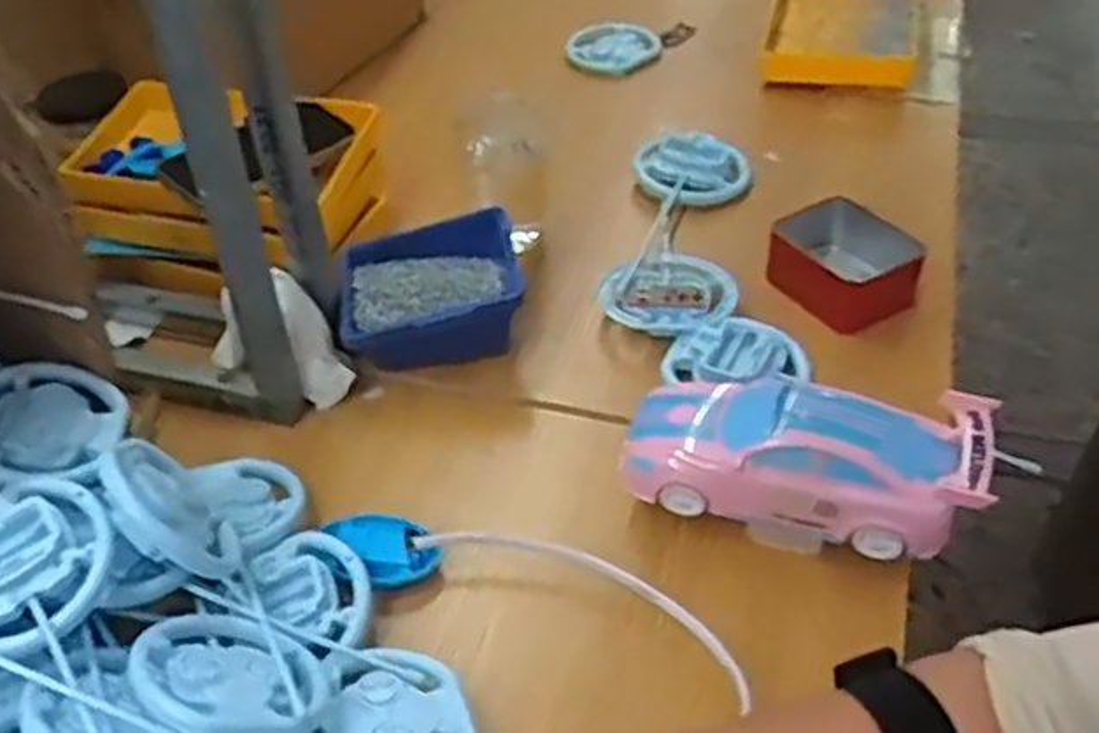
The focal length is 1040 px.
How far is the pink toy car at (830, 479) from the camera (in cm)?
61.3
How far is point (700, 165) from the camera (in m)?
0.86
